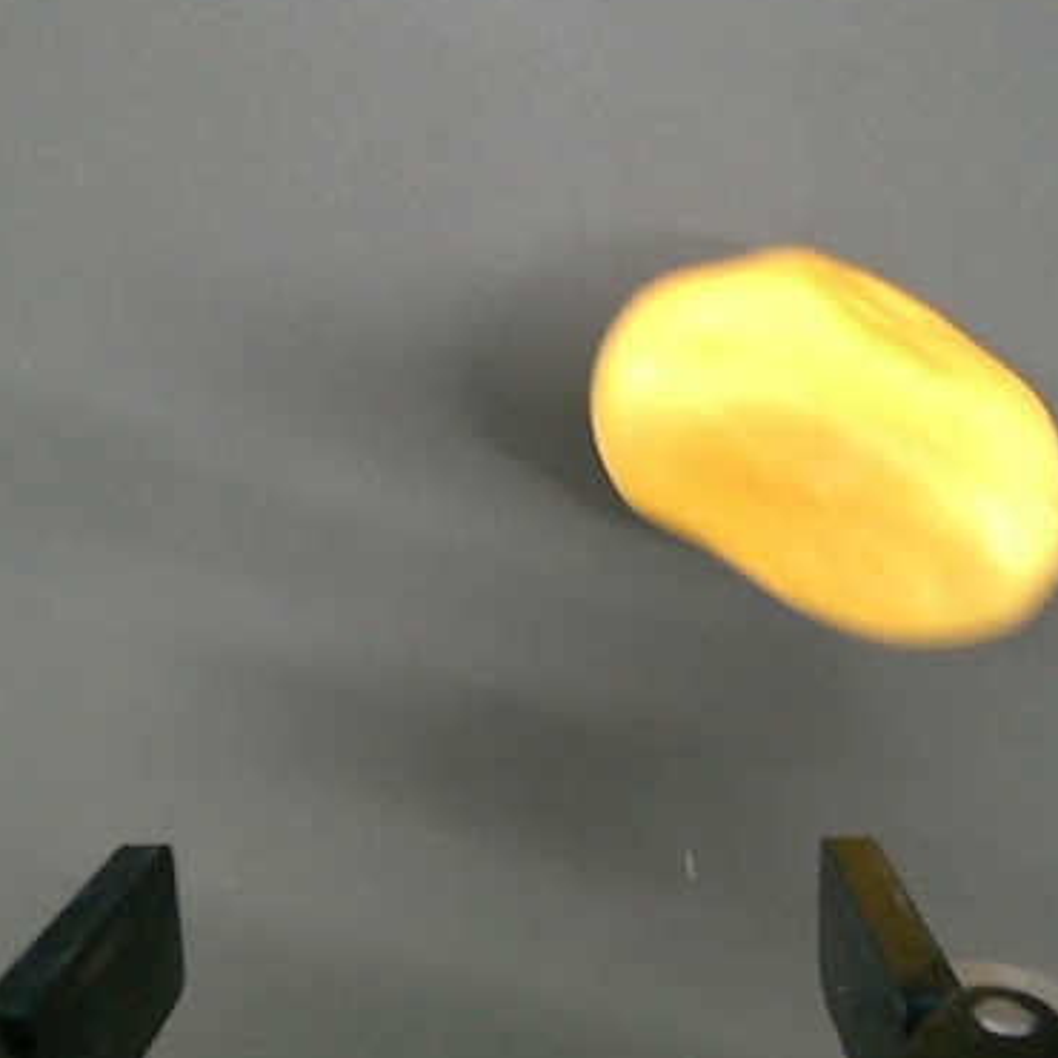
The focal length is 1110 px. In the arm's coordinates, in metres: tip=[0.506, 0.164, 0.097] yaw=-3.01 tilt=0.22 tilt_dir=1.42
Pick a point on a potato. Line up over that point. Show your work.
Potato: at (836, 450)
Where the gripper would land: (555, 625)
Offset right in the picture: about 0.055 m
Offset up in the picture: about 0.056 m
Picture right, in the arm's axes = (cos(yaw), sin(yaw)) = (cos(-3.01), sin(-3.01)) = (-0.991, -0.131)
Picture up, in the arm's axes = (-sin(yaw), cos(yaw)) = (0.131, -0.991)
Move = offset right * picture right + offset up * picture up = 0.055 * (-0.991, -0.131) + 0.056 * (0.131, -0.991) = (-0.047, -0.063) m
New position = tip + move = (0.506, 0.164) + (-0.047, -0.063) = (0.459, 0.101) m
Distance to move = sqrt((-0.047)^2 + (-0.063)^2) = 0.079 m
Lined up already (within 0.02 m)? 0.079 >= 0.02, so no
